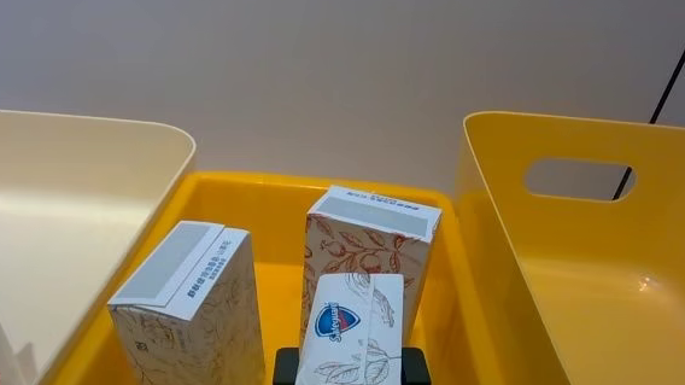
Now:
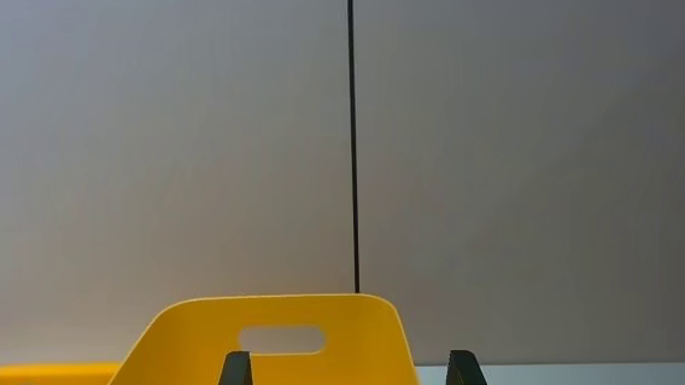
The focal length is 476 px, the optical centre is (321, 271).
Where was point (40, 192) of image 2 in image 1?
out of view
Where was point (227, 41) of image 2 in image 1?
out of view
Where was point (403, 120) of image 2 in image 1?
out of view
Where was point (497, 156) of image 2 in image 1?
out of view
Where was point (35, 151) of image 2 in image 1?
out of view
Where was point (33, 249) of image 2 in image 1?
[249, 29]
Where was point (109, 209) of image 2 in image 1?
out of view
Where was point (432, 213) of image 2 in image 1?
out of view
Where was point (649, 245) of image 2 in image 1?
out of view
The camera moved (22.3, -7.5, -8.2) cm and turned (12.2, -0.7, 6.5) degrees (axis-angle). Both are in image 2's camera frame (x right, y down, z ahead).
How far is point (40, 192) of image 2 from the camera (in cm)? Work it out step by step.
Same point in image 1: out of view, so can't triangulate
Depth: about 44.5 cm
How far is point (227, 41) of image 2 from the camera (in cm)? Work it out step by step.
Same point in image 1: out of view, so can't triangulate
Depth: about 38.1 cm
